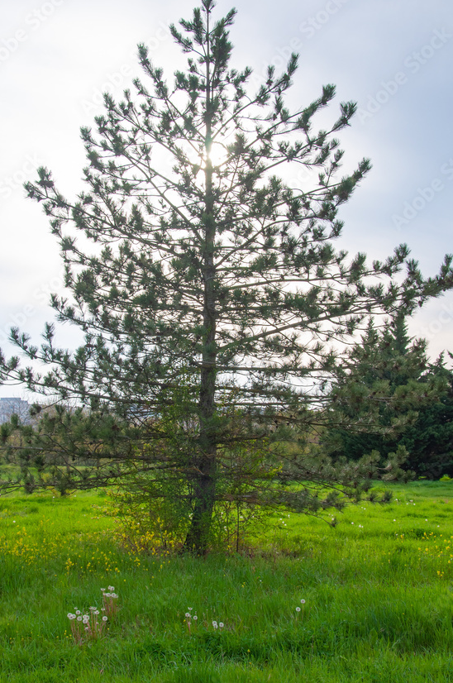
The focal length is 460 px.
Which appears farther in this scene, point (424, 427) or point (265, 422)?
point (424, 427)

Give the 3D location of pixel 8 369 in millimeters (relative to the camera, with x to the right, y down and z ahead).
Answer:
(-2949, 375, 6041)

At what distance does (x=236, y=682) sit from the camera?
2.94m

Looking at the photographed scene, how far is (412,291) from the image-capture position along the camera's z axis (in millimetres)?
6500

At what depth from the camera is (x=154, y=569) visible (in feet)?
19.0

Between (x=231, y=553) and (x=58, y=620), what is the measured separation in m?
3.34

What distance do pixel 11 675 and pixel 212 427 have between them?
11.5ft

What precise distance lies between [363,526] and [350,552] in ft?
9.31

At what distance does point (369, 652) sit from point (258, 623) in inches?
37.9

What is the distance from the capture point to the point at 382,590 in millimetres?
4697

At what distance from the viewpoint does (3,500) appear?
1339 cm

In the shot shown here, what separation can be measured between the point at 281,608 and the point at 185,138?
23.0 feet

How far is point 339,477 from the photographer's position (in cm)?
647

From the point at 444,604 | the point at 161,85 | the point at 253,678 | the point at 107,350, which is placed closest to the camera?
the point at 253,678

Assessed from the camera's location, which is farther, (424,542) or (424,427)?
(424,427)

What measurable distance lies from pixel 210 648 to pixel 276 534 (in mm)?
5701

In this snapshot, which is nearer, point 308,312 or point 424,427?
point 308,312

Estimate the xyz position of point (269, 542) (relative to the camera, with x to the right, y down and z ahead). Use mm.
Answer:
(776, 3689, 8396)

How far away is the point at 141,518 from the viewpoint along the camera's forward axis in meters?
6.86

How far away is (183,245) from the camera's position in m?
7.43

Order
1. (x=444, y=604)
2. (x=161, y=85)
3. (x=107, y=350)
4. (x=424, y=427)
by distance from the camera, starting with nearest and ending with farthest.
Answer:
(x=444, y=604), (x=107, y=350), (x=161, y=85), (x=424, y=427)

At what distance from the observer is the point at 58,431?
20.6ft

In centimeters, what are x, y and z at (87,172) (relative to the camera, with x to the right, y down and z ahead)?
(-242, -292, 781)
